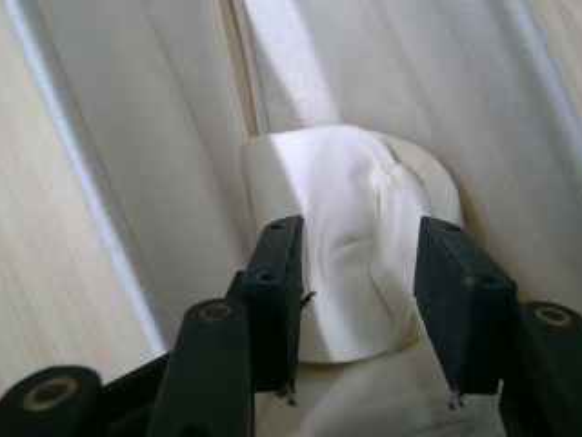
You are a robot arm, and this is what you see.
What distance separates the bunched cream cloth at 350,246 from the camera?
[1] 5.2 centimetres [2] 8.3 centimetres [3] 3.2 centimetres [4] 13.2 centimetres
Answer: 4
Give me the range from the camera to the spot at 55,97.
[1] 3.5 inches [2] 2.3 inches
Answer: 1
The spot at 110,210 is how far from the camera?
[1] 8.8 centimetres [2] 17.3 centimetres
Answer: 1
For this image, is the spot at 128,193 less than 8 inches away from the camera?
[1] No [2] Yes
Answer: 2
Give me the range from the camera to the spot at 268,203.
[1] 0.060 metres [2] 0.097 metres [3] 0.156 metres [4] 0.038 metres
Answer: 3
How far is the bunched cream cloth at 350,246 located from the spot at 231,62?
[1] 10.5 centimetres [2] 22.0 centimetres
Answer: 1
